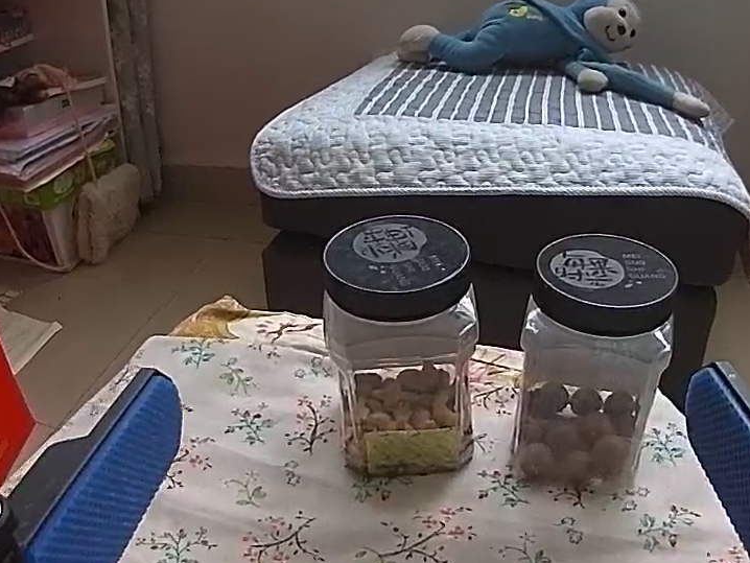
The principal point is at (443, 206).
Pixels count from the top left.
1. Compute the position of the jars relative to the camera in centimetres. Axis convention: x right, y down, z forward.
(-2.2, 9.3, 38.5)
